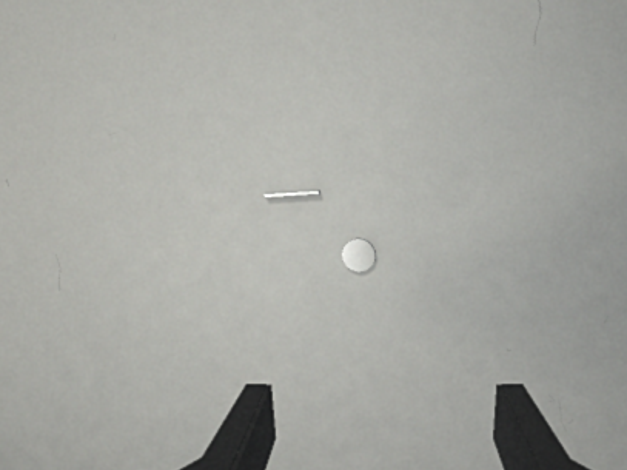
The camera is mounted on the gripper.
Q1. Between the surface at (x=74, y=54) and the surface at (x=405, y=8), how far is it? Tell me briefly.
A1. Around 21.0 centimeters.

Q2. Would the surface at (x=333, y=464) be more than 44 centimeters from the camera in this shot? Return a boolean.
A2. false

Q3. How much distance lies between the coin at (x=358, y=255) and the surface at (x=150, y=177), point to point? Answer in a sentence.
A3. It's about 14.4 centimeters.

